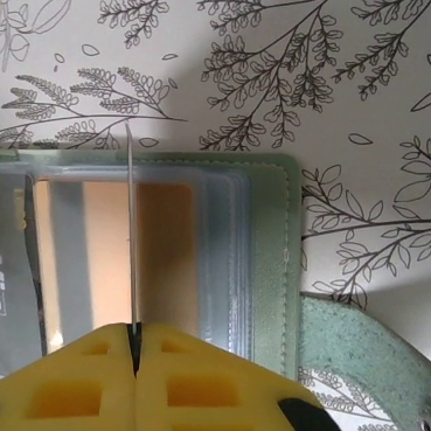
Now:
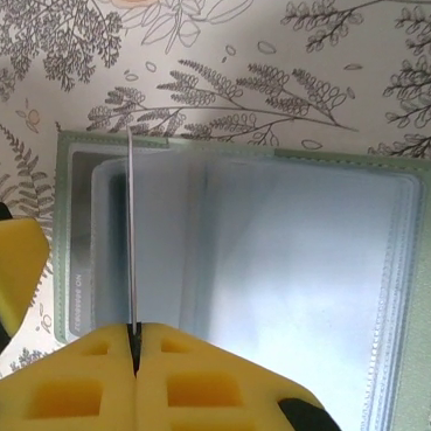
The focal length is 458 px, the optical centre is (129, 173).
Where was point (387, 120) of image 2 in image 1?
[209, 106]
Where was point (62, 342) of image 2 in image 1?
out of view
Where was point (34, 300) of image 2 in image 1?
out of view
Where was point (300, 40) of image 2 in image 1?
[118, 37]
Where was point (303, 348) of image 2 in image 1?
hidden
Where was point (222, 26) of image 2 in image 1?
[47, 34]
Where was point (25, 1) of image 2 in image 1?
out of view
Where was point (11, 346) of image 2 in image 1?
out of view
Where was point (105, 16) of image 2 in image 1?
out of view
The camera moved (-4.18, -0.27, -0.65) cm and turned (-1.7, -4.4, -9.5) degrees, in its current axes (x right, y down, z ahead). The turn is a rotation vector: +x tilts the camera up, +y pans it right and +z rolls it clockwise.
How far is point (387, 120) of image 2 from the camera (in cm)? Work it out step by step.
Match in image 1: (209, 106)
Lens distortion: small
With the camera's turn undone = (209, 106) rotated by (1.7, 4.4, 9.5) degrees = (257, 108)
Shift in x = 257 - 387 = -130 px
Pixels from centre = 257 - 129 = 128 px
Depth = (focal length × move right - pixels from centre × move ahead) / shift = (458 × (-4.18) - 128 × (-0.65)) / (-130) = (-1914.44 - (-83.2)) / (-130) = -1831.24 / (-130) = 14.1 cm
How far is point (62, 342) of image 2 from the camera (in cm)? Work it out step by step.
Match in image 1: out of view, so can't triangulate
Estimated depth ≈ 23.0 cm
